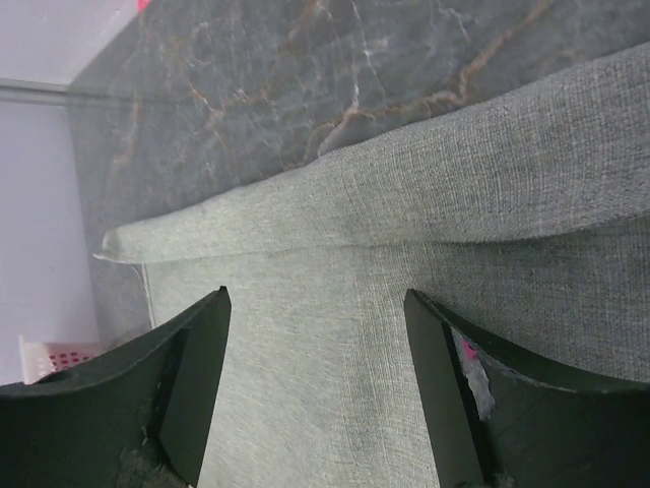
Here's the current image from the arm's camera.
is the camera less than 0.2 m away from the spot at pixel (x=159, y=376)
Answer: yep
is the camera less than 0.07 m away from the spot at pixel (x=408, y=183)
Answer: nope
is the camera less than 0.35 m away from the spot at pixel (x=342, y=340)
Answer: yep
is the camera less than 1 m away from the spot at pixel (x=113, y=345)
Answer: yep
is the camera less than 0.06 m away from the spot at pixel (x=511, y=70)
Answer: nope
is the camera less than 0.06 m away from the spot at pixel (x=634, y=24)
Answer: nope
